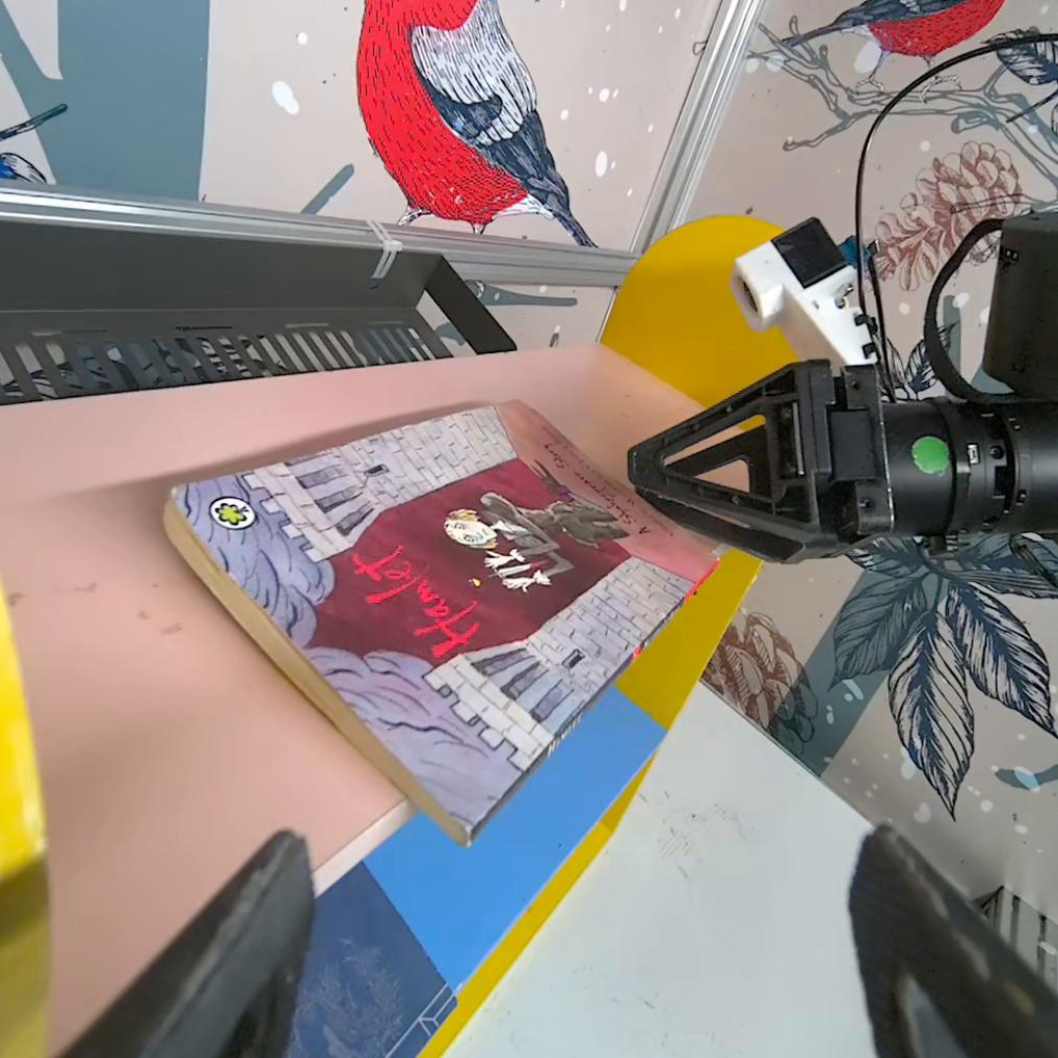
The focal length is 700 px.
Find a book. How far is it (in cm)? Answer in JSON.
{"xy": [454, 580], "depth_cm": 23.8}
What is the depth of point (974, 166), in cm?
70.5
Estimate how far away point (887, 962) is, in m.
0.084
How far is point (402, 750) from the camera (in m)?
0.179
